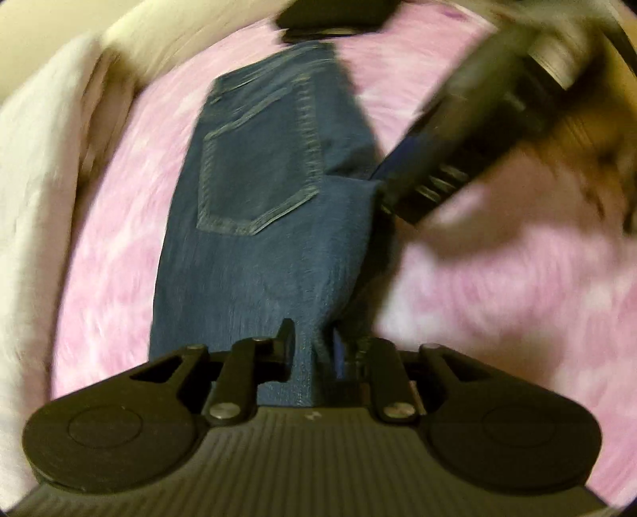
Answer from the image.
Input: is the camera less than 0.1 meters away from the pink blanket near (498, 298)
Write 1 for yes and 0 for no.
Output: 0
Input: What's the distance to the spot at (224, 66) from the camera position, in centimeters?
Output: Approx. 54.4 centimeters.
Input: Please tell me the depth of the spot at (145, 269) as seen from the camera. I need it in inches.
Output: Approx. 11.9 inches.
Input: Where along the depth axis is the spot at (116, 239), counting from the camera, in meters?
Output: Approx. 0.359 meters.
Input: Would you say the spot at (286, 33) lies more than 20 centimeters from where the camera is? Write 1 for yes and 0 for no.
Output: 1
